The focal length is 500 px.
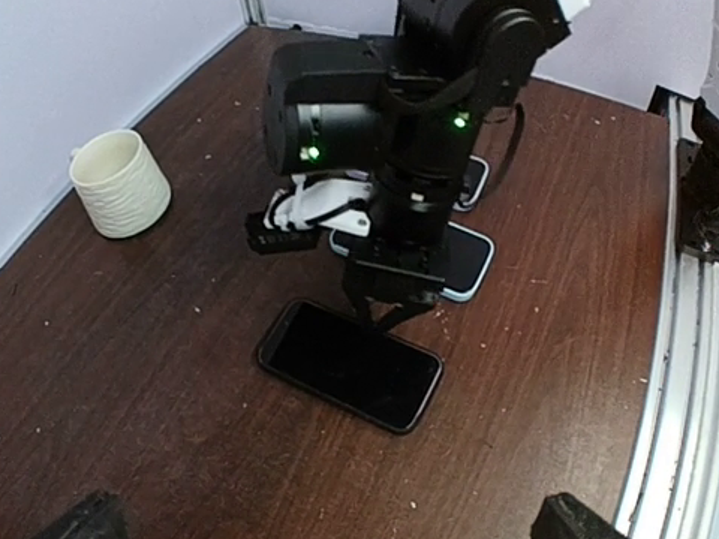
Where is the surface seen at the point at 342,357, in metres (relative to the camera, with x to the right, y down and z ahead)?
(-0.014, 0.074, 0.424)

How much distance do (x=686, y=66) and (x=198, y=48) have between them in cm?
76.9

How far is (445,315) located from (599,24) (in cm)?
50.6

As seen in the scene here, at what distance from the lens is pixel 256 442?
15.27 inches

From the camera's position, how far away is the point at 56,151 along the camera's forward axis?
1.891 feet

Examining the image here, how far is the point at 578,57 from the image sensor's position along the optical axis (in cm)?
67.2

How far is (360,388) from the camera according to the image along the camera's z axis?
0.406 meters

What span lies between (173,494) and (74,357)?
18.2 centimetres

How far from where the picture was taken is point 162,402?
41.2 cm

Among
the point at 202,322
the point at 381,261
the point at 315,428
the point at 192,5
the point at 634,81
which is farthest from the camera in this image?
the point at 192,5

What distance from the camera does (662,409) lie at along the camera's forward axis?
1.231ft

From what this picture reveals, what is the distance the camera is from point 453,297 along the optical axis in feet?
1.478

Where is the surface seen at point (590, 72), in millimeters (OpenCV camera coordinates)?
(358, -299, 680)

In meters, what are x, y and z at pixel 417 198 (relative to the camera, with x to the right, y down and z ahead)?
(0.035, -0.043, 0.302)

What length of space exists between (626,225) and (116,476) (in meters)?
0.560

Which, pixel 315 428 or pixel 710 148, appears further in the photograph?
pixel 710 148

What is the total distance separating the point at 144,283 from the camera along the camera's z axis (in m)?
0.489

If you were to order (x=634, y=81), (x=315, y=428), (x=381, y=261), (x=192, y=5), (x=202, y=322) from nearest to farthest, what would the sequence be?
(x=381, y=261), (x=315, y=428), (x=202, y=322), (x=634, y=81), (x=192, y=5)

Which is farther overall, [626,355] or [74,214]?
[74,214]

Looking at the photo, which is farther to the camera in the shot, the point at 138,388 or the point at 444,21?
the point at 138,388

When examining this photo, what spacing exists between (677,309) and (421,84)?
36.6 cm

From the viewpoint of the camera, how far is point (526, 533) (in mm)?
331

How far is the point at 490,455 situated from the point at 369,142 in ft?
0.853
